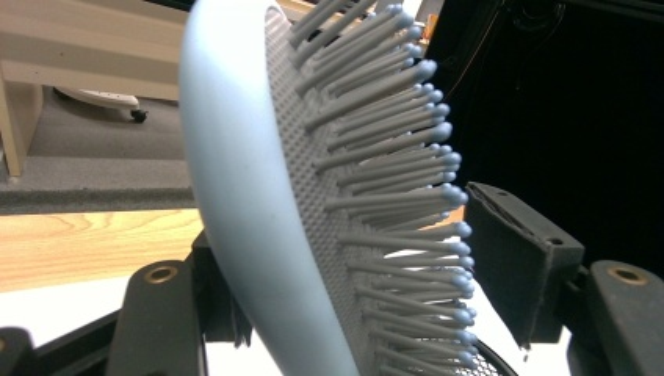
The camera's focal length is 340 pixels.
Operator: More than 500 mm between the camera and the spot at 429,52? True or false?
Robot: true
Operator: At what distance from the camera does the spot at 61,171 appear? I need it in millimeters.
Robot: 1179 mm
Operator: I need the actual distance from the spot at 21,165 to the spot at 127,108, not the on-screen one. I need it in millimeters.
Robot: 548 mm
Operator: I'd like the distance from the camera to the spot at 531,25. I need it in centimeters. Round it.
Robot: 115 cm
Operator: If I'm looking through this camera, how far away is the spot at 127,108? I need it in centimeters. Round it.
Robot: 156 cm
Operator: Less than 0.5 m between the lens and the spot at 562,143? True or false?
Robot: false
